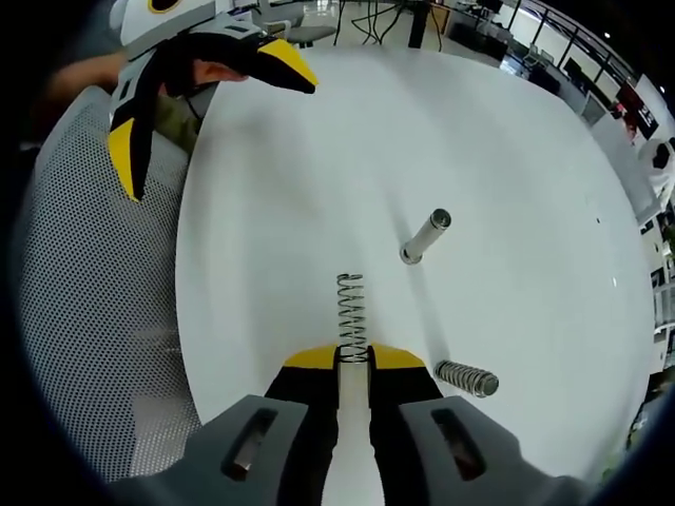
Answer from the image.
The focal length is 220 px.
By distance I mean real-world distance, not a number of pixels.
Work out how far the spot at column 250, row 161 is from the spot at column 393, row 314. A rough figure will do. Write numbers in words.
nineteen centimetres
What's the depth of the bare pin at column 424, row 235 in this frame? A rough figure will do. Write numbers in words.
thirteen centimetres
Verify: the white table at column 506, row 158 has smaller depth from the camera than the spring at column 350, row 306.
no
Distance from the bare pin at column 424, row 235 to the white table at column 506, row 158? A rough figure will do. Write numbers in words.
twenty-one centimetres
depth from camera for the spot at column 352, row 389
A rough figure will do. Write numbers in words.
thirteen centimetres
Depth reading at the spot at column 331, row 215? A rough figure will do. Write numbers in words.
seventeen centimetres
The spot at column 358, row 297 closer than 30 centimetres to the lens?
yes
